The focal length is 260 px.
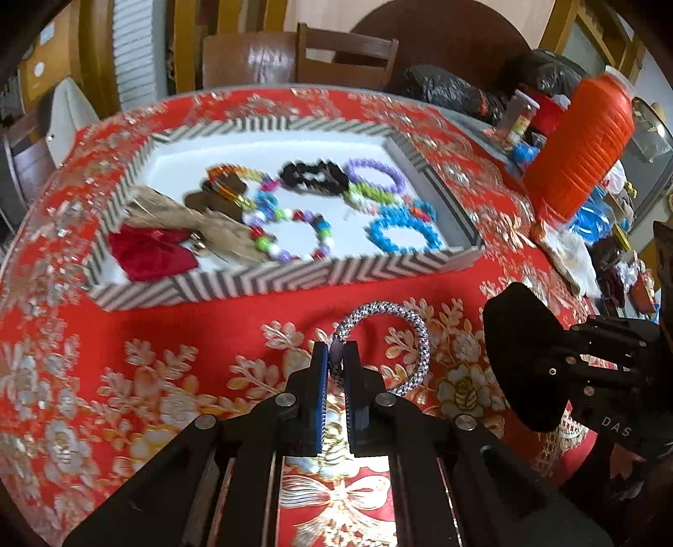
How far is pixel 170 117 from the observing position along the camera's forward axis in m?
0.33

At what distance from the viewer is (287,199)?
23.7 centimetres

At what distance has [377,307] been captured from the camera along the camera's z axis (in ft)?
0.48

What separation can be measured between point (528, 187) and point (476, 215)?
186mm

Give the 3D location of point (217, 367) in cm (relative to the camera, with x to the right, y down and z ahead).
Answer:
(-7.7, 5.5, 14.8)

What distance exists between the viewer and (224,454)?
6.3 cm

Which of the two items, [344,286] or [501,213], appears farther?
[501,213]

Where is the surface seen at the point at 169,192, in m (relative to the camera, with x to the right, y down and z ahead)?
(-0.176, -0.094, 0.218)

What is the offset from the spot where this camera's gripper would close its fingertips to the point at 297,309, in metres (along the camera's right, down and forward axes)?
(-0.028, -0.016, 0.050)

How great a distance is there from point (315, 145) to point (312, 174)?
7.1 centimetres

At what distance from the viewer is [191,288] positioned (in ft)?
0.48

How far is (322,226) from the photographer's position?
217 millimetres

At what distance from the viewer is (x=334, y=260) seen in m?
0.17

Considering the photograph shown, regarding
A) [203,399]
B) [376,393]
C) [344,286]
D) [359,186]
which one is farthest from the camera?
[359,186]

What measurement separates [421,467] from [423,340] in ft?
0.30

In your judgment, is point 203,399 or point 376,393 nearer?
point 376,393

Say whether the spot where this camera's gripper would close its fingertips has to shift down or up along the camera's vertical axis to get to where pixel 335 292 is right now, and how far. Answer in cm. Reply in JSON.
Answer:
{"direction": "up", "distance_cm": 2.7}

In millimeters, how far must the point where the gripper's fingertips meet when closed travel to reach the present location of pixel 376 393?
48

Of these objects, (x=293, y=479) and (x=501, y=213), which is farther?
(x=501, y=213)

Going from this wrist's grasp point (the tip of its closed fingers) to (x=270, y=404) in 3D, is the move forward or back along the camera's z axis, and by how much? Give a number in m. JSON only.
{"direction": "back", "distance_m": 0.052}

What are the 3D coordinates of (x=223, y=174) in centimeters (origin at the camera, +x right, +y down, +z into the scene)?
(-10.5, -10.0, 20.9)

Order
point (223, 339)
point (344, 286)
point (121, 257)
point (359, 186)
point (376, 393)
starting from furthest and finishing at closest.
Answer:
point (359, 186)
point (344, 286)
point (223, 339)
point (121, 257)
point (376, 393)

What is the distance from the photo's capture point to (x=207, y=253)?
183 mm

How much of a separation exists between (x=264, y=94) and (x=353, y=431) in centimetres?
56.0

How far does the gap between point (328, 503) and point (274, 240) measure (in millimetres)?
191

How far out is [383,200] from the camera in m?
0.26

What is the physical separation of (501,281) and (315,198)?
0.701 ft
